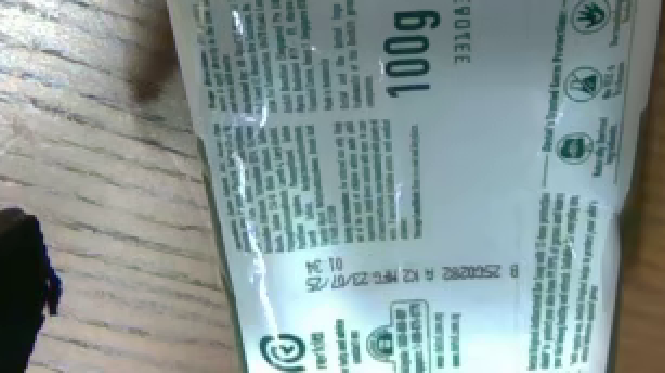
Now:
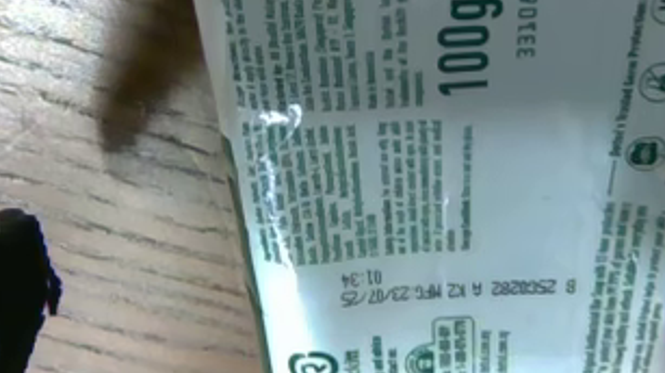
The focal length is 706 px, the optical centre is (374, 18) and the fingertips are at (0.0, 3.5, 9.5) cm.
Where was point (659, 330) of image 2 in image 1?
[596, 310]
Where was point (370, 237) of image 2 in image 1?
[331, 226]
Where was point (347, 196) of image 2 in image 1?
[309, 189]
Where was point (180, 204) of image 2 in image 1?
[162, 204]
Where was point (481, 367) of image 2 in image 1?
[436, 347]
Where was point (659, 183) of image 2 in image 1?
[588, 175]
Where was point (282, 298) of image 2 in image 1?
[252, 283]
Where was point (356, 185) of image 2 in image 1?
[317, 179]
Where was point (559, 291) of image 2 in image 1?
[504, 275]
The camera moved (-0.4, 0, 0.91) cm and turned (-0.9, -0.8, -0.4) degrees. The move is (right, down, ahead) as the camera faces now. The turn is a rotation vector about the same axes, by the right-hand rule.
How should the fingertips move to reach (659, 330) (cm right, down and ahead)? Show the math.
In image 1: (596, 310)
Lens distortion: small
With the camera's turn undone = (596, 310) rotated by (0.9, 0.8, 0.4) degrees = (603, 300)
Shift in x = 603 - 659 = -56 px
Pixels from centre = 603 - 374 = 229 px
Depth = (focal length * move right - pixels from centre * move ahead) / shift = (706 * (-0.4) - 229 * 0.91) / (-56) = (-282.4 - 208.39) / (-56) = -490.79 / (-56) = 8.8 cm
Right of the camera = (x - centre x) * depth / focal length = (659 - 374) * 8.8 / 706 = 3.6 cm
Down from the camera = (y - centre y) * depth / focal length = (330 - 18) * 8.8 / 706 = 3.9 cm
Offset = (right, down, depth) - fingertips = (3.6, 3.9, 8.8) - (0.0, 3.5, 9.5) = (3.6, 0.4, -0.7) cm
Between the fingers? maybe
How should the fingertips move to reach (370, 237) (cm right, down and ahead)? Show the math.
In image 1: (331, 226)
Lens distortion: small
With the camera's turn undone = (331, 226) rotated by (0.9, 0.8, 0.4) degrees = (340, 214)
Shift in x = 340 - 370 = -30 px
Pixels from centre = 340 - 374 = -34 px
Depth = (focal length * move right - pixels from centre * move ahead) / shift = (706 * (-0.4) - (-34) * 0.91) / (-30) = (-282.4 - (-30.94)) / (-30) = -251.46 / (-30) = 8.4 cm
Right of the camera = (x - centre x) * depth / focal length = (370 - 374) * 8.4 / 706 = 0.0 cm
Down from the camera = (y - centre y) * depth / focal length = (237 - 18) * 8.4 / 706 = 2.6 cm
Offset = (right, down, depth) - fingertips = (0.0, 2.6, 8.4) - (0.0, 3.5, 9.5) = (0.0, -0.9, -1.1) cm
Between the fingers? maybe
